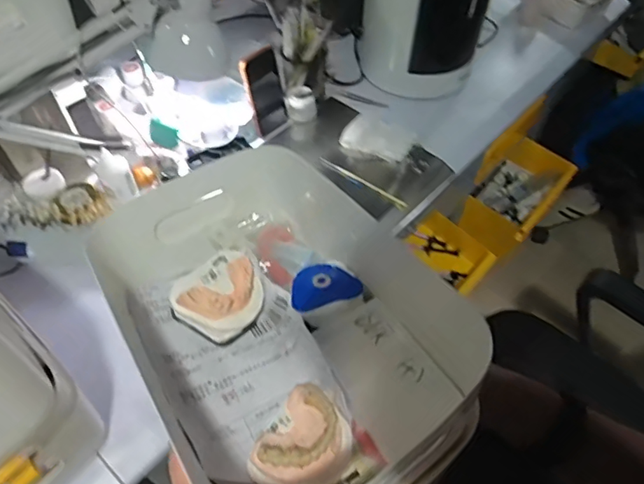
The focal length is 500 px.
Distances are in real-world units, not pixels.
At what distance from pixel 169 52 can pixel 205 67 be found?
2.12 inches

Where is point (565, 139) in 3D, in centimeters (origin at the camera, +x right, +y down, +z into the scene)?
(68.5, -28.7, 141.9)

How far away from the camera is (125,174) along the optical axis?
742mm

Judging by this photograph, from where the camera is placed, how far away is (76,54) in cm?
63.4

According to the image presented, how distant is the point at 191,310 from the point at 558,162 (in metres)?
1.067

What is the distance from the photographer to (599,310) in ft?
3.238

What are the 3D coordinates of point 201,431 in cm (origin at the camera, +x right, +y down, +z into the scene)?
(-9.3, 14.6, 39.0)

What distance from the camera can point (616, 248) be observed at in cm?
159.4

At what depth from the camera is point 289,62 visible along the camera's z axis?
3.042ft

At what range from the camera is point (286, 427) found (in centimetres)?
38.7

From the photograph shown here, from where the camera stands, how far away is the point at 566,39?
111.3 cm

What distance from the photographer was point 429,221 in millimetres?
1007

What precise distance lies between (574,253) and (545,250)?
8.7cm

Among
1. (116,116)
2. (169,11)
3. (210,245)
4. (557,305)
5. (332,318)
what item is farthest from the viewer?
(557,305)

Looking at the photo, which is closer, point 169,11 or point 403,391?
point 403,391

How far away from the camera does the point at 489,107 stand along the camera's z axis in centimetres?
102.0

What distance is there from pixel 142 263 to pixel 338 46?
2.658ft

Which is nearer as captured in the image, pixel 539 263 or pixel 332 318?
pixel 332 318

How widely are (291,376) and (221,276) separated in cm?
10.9

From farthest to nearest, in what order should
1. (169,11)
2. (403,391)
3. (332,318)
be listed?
1. (169,11)
2. (332,318)
3. (403,391)

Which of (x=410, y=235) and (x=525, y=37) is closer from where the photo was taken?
(x=410, y=235)

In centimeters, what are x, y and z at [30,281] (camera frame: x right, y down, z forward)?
(-41.5, 5.6, 71.8)
